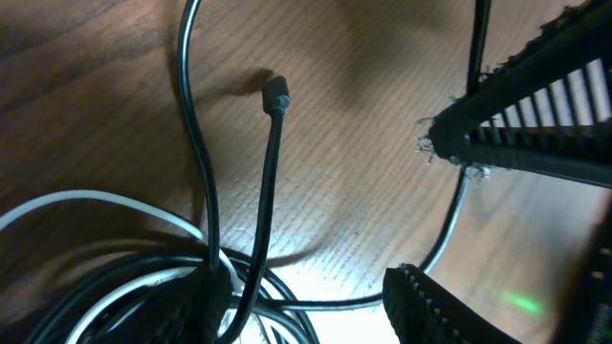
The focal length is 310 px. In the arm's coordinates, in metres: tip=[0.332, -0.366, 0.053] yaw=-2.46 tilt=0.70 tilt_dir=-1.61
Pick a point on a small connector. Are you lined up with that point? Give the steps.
Small connector: pixel (274, 90)
Where the gripper would land if lowered straight down: (245, 248)
Offset right in the picture ≈ 0.006 m
Offset up in the picture ≈ 0.071 m
Picture right, in the arm's axes = (cos(yaw), sin(yaw)) = (cos(-2.46), sin(-2.46)) = (-0.777, -0.630)
Picture up, in the arm's axes = (-sin(yaw), cos(yaw)) = (0.630, -0.777)
Move = offset right × picture right + offset up × picture up = 0.006 × (-0.777, -0.630) + 0.071 × (0.630, -0.777) = (0.040, -0.059) m
Goal = tip + move = (0.332, -0.366) + (0.040, -0.059) = (0.372, -0.425) m
Length of the move = √(0.040² + (-0.059)²) = 0.071 m
Lined up (within 0.02 m)? 0.071 ≥ 0.02, so no
